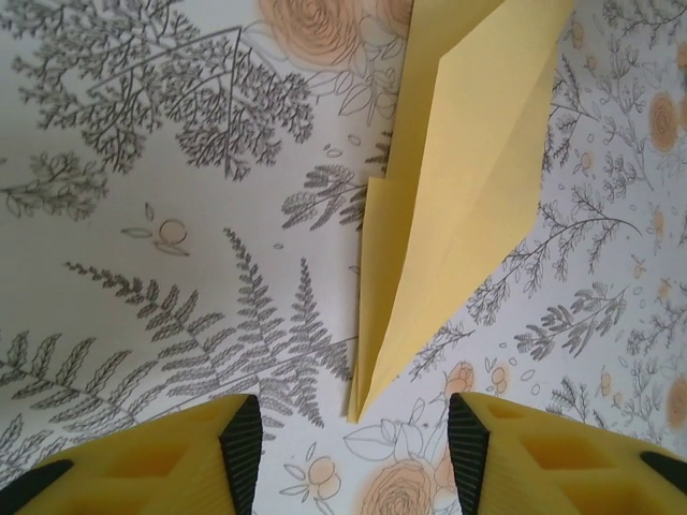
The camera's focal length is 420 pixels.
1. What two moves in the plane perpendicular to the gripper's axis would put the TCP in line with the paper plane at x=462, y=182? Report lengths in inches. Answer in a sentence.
The in-plane displacement from the gripper axis to the paper plane at x=462, y=182 amounts to 1.6 inches right and 1.2 inches up.
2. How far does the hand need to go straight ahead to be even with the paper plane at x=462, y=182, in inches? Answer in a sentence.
In the pointing direction, the distance still to close between the jaws and the paper plane at x=462, y=182 is 3.2 inches.
